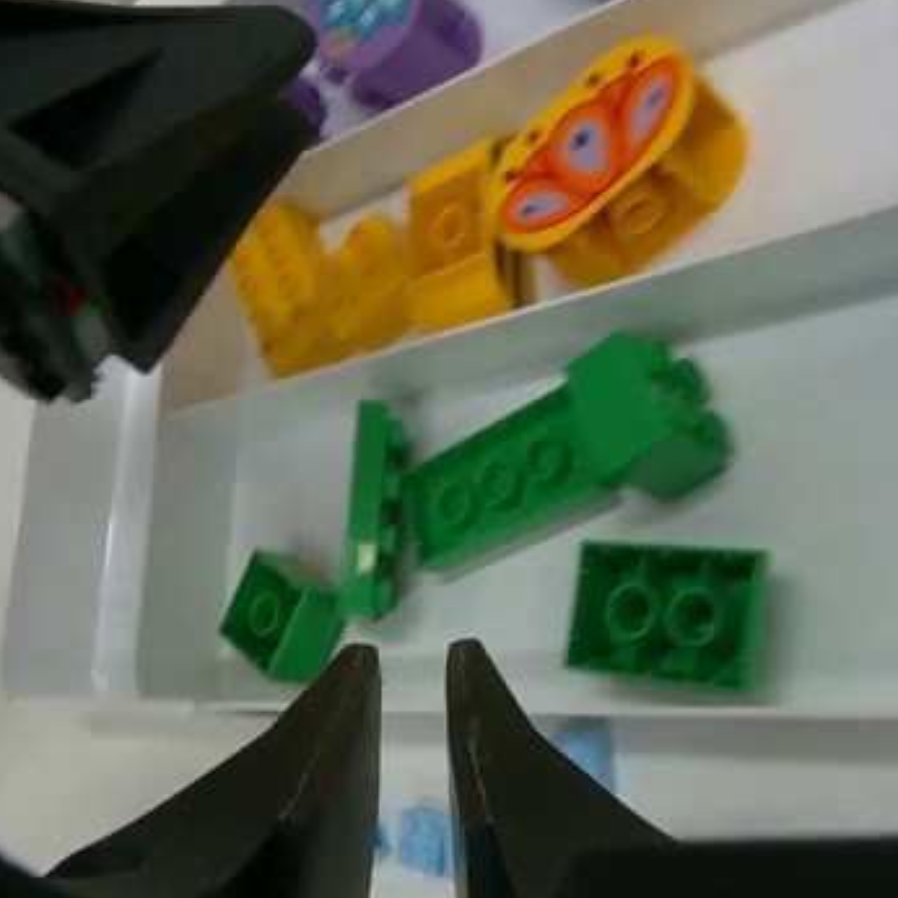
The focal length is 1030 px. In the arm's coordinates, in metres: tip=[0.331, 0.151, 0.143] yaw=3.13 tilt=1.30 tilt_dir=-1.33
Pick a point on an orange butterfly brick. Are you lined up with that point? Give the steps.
Orange butterfly brick: at (631, 159)
Where the gripper would land if it went straight down: (778, 738)
Error right in the image ≈ -0.002 m
Error up in the image ≈ 0.135 m
Image right, in the arm's axes = (cos(yaw), sin(yaw)) = (cos(3.13), sin(3.13)) = (-1.000, 0.012)
Image up, in the arm's axes = (-sin(yaw), cos(yaw)) = (-0.012, -1.000)
Move = error right × image right + error up × image up = -0.002 × (-1.000, 0.012) + 0.135 × (-0.012, -1.000) = (0.000, -0.135) m
Goal = tip + move = (0.331, 0.151) + (0.000, -0.135) = (0.331, 0.016) m
Length of the move = √(0.000² + (-0.135)²) = 0.135 m
Lined up (within 0.02 m)? 0.135 ≥ 0.02, so no
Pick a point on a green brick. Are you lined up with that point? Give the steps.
Green brick: at (665, 613)
Where the gripper would land if it went straight down: (778, 738)
Error right in the image ≈ -0.013 m
Error up in the image ≈ 0.027 m
Image right, in the arm's axes = (cos(yaw), sin(yaw)) = (cos(3.13), sin(3.13)) = (-1.000, 0.012)
Image up, in the arm's axes = (-sin(yaw), cos(yaw)) = (-0.012, -1.000)
Move = error right × image right + error up × image up = -0.013 × (-1.000, 0.012) + 0.027 × (-0.012, -1.000) = (0.013, -0.027) m
Goal = tip + move = (0.331, 0.151) + (0.013, -0.027) = (0.344, 0.124) m
Length of the move = √(0.013² + (-0.027)²) = 0.030 m
Lined up (within 0.02 m)? 0.030 ≥ 0.02, so no
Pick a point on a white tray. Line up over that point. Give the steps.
White tray: at (839, 297)
Where the gripper would land if it went straight down: (778, 738)
Error right in the image ≈ 0.031 m
Error up in the image ≈ 0.097 m
Image right, in the arm's axes = (cos(yaw), sin(yaw)) = (cos(3.13), sin(3.13)) = (-1.000, 0.012)
Image up, in the arm's axes = (-sin(yaw), cos(yaw)) = (-0.012, -1.000)
Move = error right × image right + error up × image up = 0.031 × (-1.000, 0.012) + 0.097 × (-0.012, -1.000) = (-0.032, -0.097) m
Goal = tip + move = (0.331, 0.151) + (-0.032, -0.097) = (0.299, 0.054) m
Length of the move = √((-0.032)² + (-0.097)²) = 0.102 m
Lined up to begin with (within 0.02 m)? 0.102 ≥ 0.02, so no
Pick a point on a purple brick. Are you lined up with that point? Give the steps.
Purple brick: at (395, 37)
Where the gripper would land if it went straight down: (778, 738)
Error right in the image ≈ -0.077 m
Error up in the image ≈ 0.219 m
Image right, in the arm's axes = (cos(yaw), sin(yaw)) = (cos(3.13), sin(3.13)) = (-1.000, 0.012)
Image up, in the arm's axes = (-sin(yaw), cos(yaw)) = (-0.012, -1.000)
Move = error right × image right + error up × image up = -0.077 × (-1.000, 0.012) + 0.219 × (-0.012, -1.000) = (0.074, -0.220) m
Goal = tip + move = (0.331, 0.151) + (0.074, -0.220) = (0.405, -0.069) m
Length of the move = √(0.074² + (-0.220)²) = 0.232 m
Lined up (within 0.02 m)? 0.232 ≥ 0.02, so no
